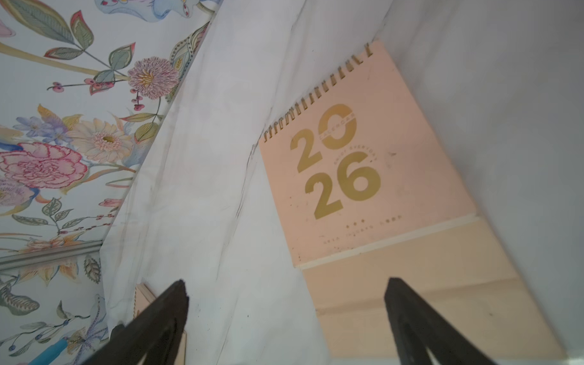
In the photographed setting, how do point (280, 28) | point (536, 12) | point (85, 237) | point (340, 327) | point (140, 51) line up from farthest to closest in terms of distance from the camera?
point (85, 237) → point (140, 51) → point (280, 28) → point (340, 327) → point (536, 12)

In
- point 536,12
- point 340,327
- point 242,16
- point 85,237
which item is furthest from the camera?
point 85,237

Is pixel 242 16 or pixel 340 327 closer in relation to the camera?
pixel 340 327

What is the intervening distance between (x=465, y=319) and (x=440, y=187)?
0.272 feet

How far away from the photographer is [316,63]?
219mm

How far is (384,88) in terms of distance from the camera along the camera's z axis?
165mm

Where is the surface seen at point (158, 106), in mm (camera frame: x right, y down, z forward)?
(-290, -153, 449)

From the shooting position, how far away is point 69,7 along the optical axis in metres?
0.27

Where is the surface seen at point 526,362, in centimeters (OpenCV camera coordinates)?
(13.8, 9.8, 13.6)

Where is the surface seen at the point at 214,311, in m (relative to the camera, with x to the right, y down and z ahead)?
(-0.115, 0.176, 0.320)

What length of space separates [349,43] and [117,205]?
2.551 feet

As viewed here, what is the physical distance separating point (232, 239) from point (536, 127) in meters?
0.30

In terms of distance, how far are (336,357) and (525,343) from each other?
5.31 inches

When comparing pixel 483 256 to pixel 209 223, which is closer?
pixel 483 256

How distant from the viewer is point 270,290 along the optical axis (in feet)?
0.84

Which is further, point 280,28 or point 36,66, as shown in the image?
point 36,66

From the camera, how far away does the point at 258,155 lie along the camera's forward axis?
26.9cm

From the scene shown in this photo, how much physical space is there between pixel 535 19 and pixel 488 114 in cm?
5.4

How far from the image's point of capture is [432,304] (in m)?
0.16

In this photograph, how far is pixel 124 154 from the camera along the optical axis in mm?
508

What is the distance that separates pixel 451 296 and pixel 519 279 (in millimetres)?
37

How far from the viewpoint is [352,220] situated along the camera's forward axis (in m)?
0.18

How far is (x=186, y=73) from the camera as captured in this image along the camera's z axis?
40.9 cm
